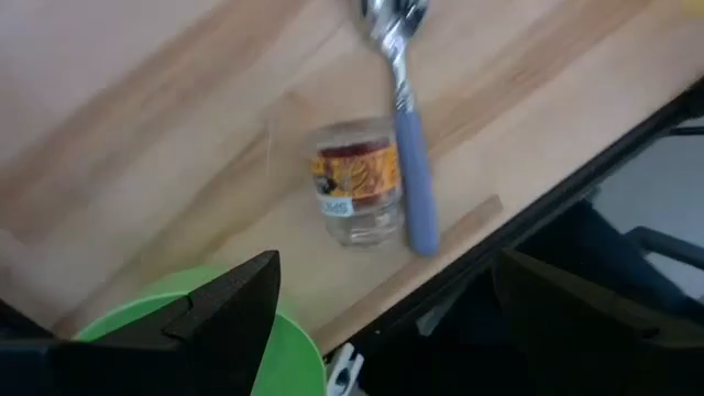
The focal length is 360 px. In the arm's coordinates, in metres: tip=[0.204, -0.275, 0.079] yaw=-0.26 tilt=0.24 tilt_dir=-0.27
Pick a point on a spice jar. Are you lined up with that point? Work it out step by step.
Spice jar: pixel (355, 157)
Going straight down, the gripper lands at: (348, 201)
Gap right in the image ≈ 0.004 m
Gap up in the image ≈ 0.020 m
Image right, in the arm's axes = (cos(yaw), sin(yaw)) = (cos(-0.26), sin(-0.26)) = (0.966, -0.257)
Image up, in the arm's axes = (-sin(yaw), cos(yaw)) = (0.257, 0.966)
Move = gap right × image right + gap up × image up = 0.004 × (0.966, -0.257) + 0.020 × (0.257, 0.966) = (0.009, 0.018) m
Target = tip + move = (0.204, -0.275) + (0.009, 0.018) = (0.213, -0.257) m
Distance to move = √(0.009² + 0.018²) = 0.02012 m
Lined up (within 0.02 m)? 0.02012 ≥ 0.02, so no
